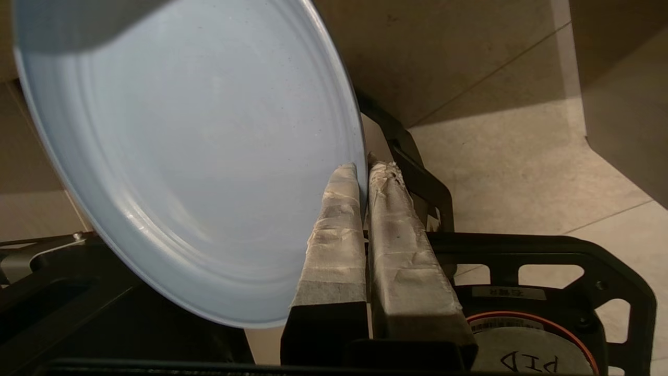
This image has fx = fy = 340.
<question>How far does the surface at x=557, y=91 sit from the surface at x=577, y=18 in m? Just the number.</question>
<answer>0.118</answer>
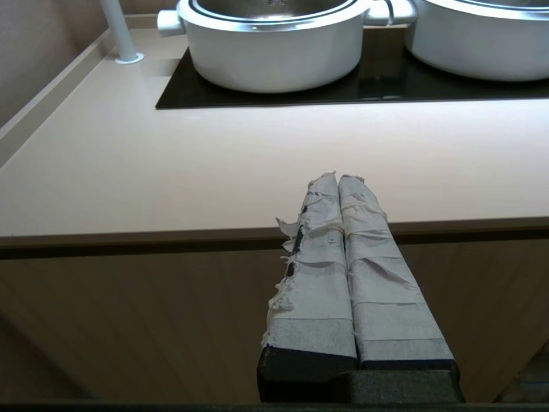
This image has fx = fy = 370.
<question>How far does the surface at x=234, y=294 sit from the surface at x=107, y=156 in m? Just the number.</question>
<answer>0.261</answer>
